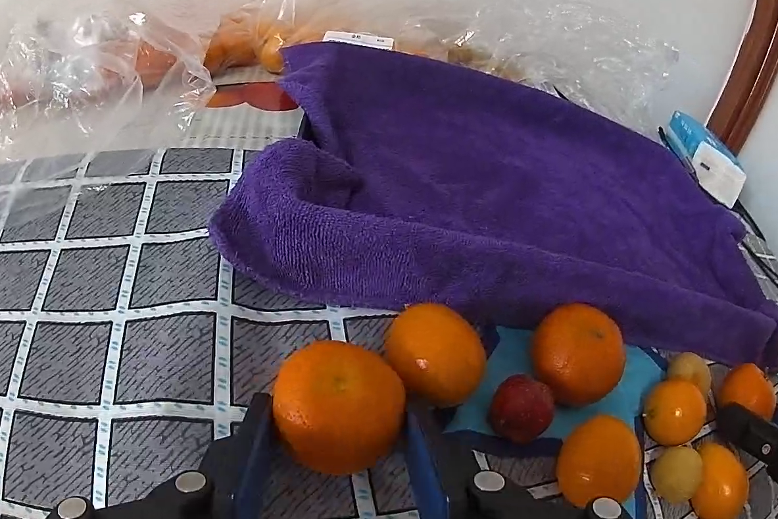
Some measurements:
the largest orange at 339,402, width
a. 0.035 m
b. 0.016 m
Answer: a
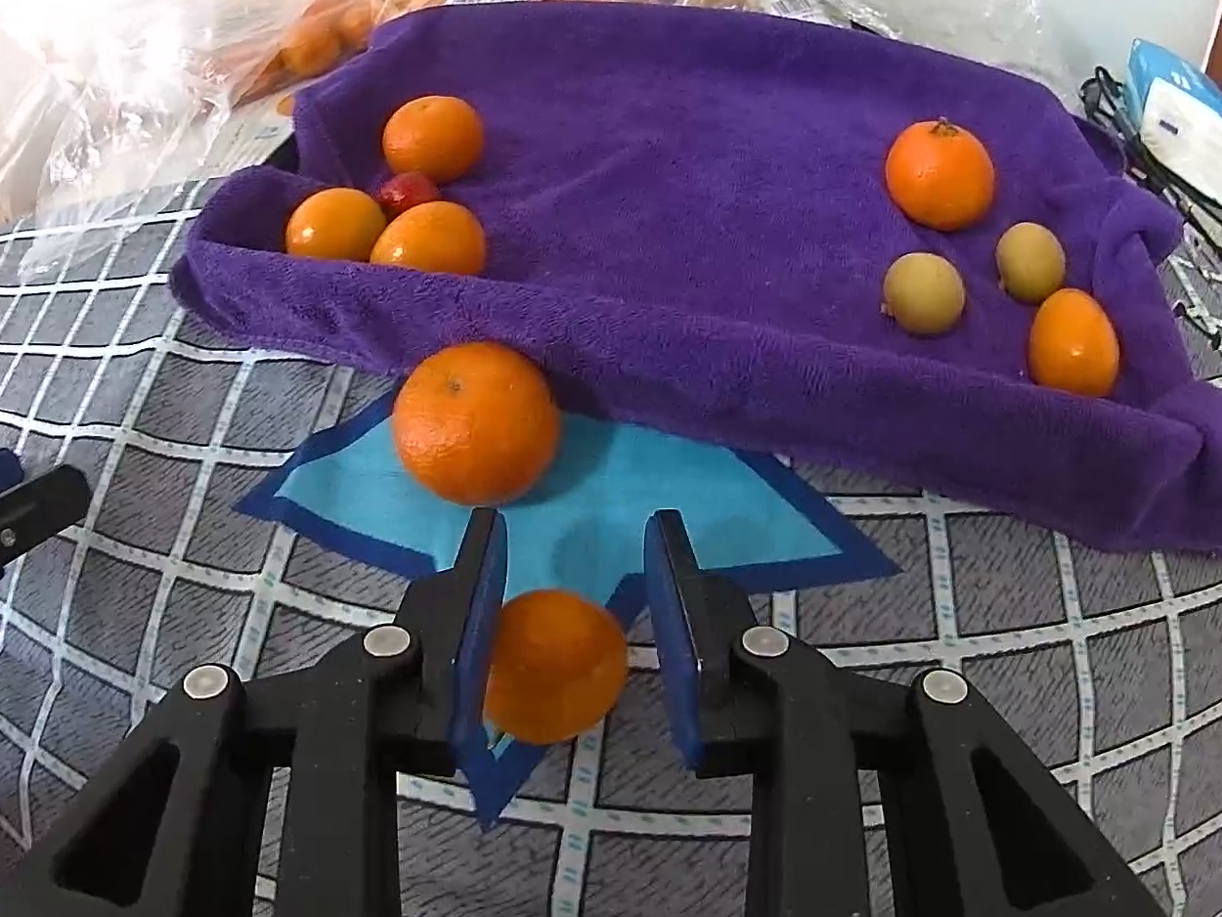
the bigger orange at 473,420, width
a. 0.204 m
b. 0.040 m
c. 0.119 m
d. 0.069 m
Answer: b
